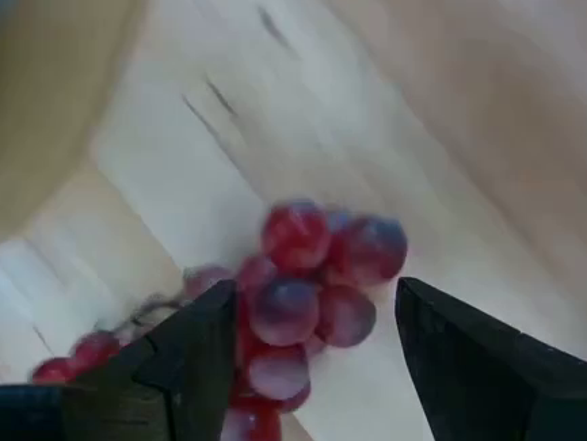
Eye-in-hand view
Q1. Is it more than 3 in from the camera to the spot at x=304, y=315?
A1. yes

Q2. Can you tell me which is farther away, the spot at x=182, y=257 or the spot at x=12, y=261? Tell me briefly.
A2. The spot at x=12, y=261 is the farther one.

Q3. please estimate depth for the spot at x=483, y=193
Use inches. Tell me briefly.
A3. 5.0 in, roughly.

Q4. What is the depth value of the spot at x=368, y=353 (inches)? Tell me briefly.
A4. Roughly 5.8 in.

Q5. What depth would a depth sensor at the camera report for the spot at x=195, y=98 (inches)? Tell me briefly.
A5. The camera is 5.8 in from the spot at x=195, y=98.

